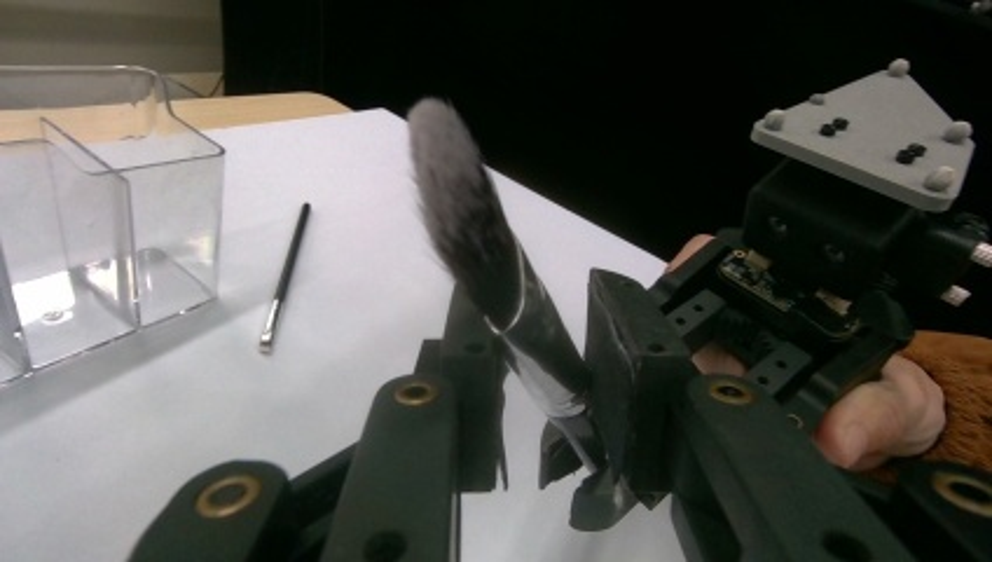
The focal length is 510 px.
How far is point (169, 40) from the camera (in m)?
1.386
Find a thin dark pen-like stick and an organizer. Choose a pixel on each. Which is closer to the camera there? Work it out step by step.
Thin dark pen-like stick: pixel (267, 340), depth ≈ 25.3 cm
Organizer: pixel (111, 172), depth ≈ 18.5 cm
Depths: 18.5 < 25.3
Closer to the camera: organizer
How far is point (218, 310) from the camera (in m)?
0.262
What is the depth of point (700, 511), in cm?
6.7
